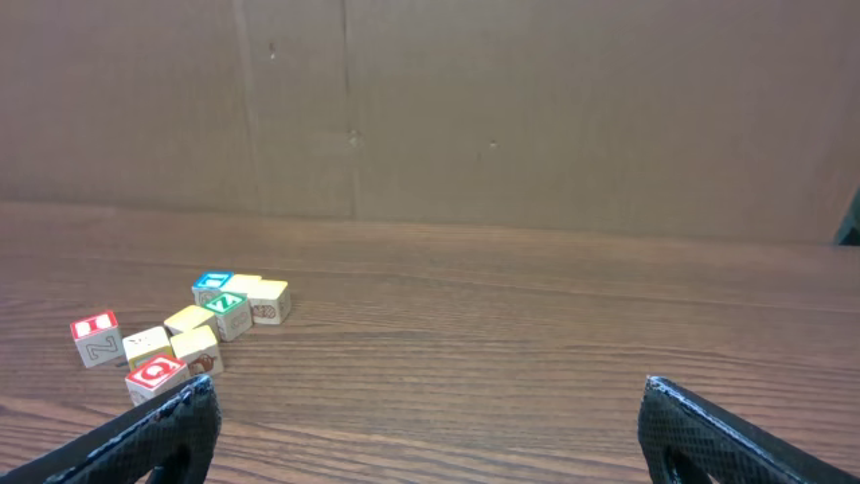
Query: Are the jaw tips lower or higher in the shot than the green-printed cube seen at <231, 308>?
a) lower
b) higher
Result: a) lower
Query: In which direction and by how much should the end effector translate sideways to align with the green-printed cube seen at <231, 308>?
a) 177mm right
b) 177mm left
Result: b) 177mm left
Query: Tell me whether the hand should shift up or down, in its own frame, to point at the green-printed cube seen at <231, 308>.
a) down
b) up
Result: a) down
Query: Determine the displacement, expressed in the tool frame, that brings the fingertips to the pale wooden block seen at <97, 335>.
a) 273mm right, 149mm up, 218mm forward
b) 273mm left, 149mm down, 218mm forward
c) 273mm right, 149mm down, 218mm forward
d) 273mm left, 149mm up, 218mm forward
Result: b) 273mm left, 149mm down, 218mm forward
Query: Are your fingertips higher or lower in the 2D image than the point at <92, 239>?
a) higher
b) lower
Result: b) lower
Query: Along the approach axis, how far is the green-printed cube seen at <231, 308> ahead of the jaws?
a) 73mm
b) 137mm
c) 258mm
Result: c) 258mm
